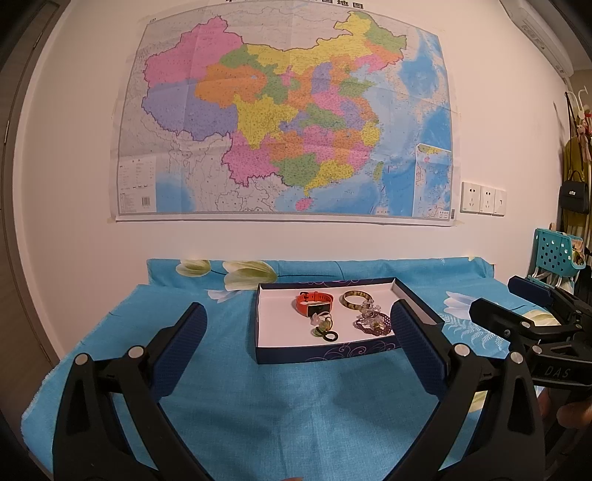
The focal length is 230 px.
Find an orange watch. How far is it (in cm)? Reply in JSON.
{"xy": [309, 304], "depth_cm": 36.8}
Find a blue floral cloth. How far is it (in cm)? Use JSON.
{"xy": [346, 418], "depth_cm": 18.2}
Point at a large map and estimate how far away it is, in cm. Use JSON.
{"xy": [296, 107], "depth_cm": 43.7}
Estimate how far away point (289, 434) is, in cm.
16.3
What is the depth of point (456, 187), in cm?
51.0
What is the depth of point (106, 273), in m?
0.495
